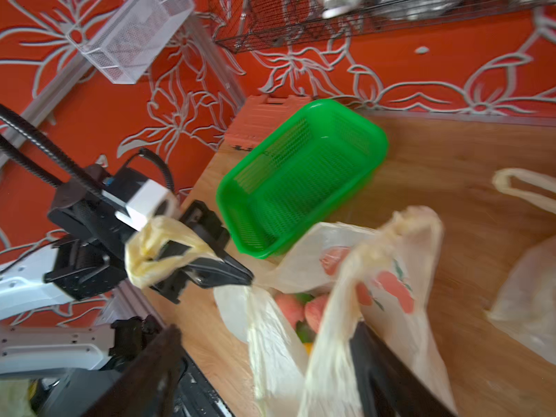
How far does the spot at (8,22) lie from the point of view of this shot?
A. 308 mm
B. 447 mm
B
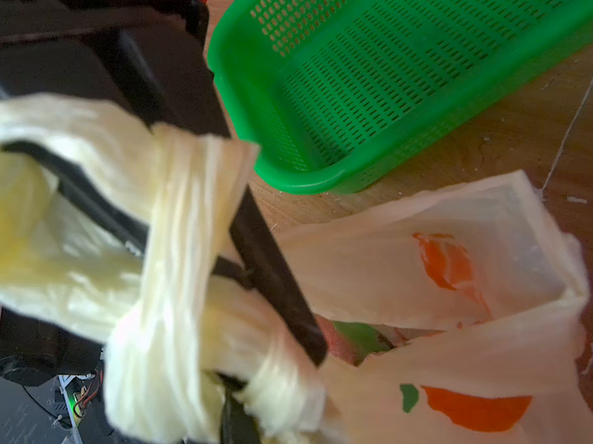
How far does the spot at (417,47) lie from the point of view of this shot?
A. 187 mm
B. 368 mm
B
